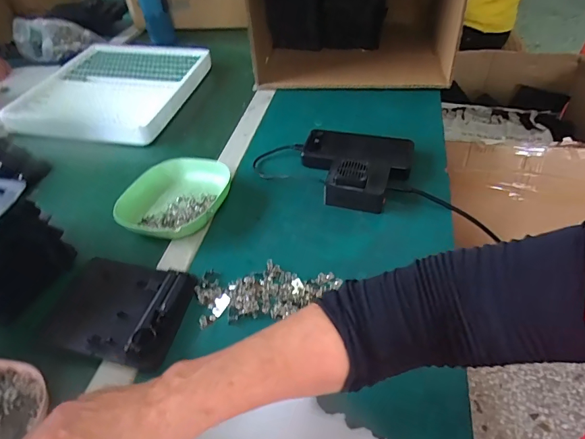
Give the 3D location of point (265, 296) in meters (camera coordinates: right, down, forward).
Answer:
(-0.029, 0.083, 0.440)

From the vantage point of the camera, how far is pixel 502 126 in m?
1.210

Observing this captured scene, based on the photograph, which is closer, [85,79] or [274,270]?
[274,270]

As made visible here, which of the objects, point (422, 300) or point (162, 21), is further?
point (162, 21)

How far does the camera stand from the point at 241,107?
763mm

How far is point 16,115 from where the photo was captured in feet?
2.342

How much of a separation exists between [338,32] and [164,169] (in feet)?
1.630

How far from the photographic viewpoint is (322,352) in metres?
0.276

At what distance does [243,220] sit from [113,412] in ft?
0.967

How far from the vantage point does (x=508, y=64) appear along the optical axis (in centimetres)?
118.6

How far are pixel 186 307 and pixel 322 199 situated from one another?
0.224 metres

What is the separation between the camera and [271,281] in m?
0.453

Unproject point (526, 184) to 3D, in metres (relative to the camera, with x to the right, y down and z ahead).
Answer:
(0.493, -0.073, 0.878)

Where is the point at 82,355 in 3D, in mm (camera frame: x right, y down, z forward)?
(-203, 131, 390)

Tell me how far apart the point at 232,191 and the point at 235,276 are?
0.446ft

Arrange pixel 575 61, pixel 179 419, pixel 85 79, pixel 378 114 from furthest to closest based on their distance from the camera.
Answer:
1. pixel 575 61
2. pixel 85 79
3. pixel 378 114
4. pixel 179 419

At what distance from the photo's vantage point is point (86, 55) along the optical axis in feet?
2.835

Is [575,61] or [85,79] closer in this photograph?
[85,79]

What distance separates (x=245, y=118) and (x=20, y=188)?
37.0 cm

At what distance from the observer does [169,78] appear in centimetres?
79.8

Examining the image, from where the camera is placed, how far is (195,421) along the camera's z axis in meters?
0.274

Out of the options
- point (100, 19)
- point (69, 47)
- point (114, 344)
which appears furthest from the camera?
point (100, 19)

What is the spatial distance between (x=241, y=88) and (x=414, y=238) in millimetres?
488
